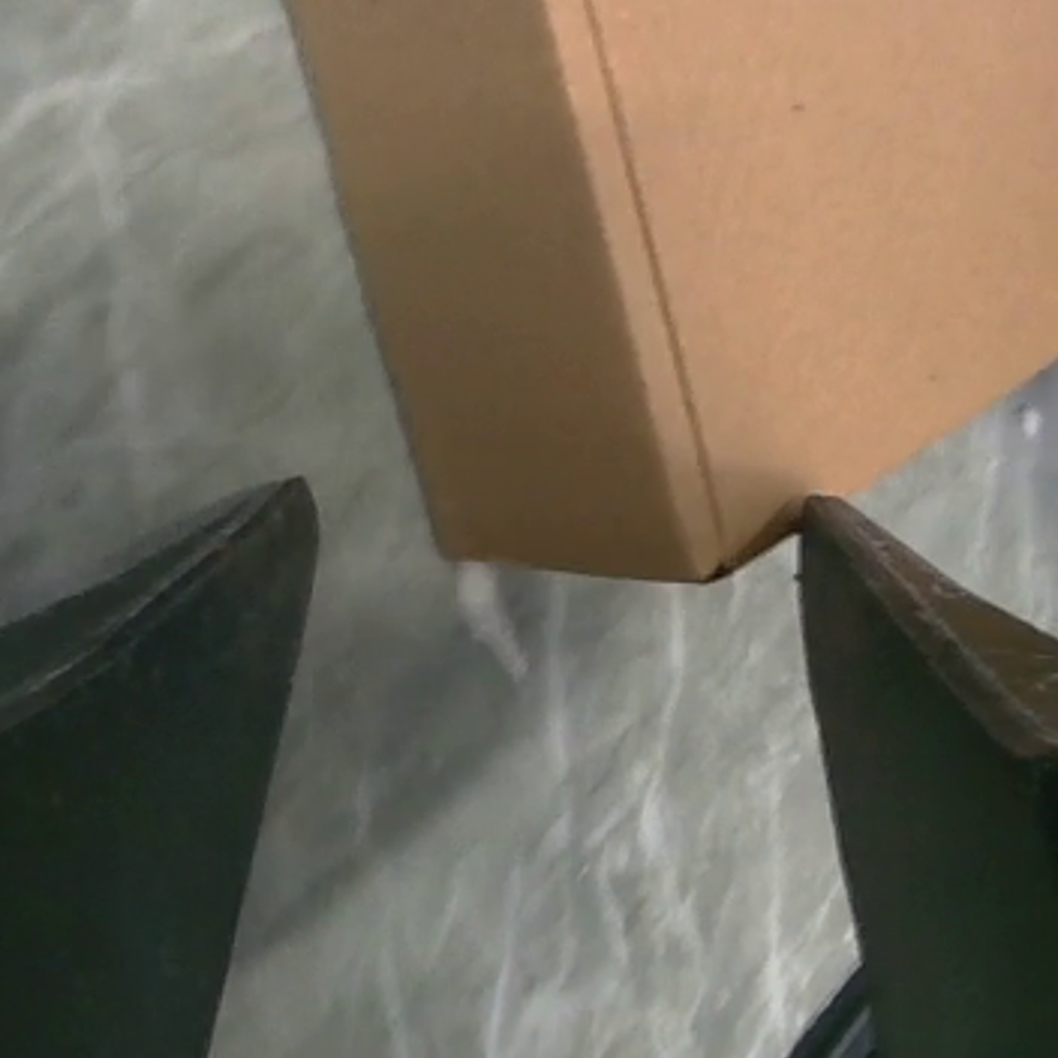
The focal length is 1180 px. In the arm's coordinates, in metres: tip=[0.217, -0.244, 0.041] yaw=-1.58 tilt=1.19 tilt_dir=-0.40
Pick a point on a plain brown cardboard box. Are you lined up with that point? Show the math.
Plain brown cardboard box: at (758, 127)
Spot straight below the gripper: (550, 517)
Error right in the picture ≈ 0.014 m
Error up in the picture ≈ 0.049 m
Picture right, in the arm's axes = (cos(yaw), sin(yaw)) = (cos(-1.58), sin(-1.58)) = (-0.009, -1.000)
Picture up, in the arm's axes = (-sin(yaw), cos(yaw)) = (1.000, -0.009)
Move = error right × picture right + error up × picture up = 0.014 × (-0.009, -1.000) + 0.049 × (1.000, -0.009) = (0.049, -0.014) m
New position = tip + move = (0.217, -0.244) + (0.049, -0.014) = (0.266, -0.258) m
Length of the move = √(0.049² + (-0.014)²) = 0.051 m
Lined up (within 0.02 m)? 0.051 ≥ 0.02, so no
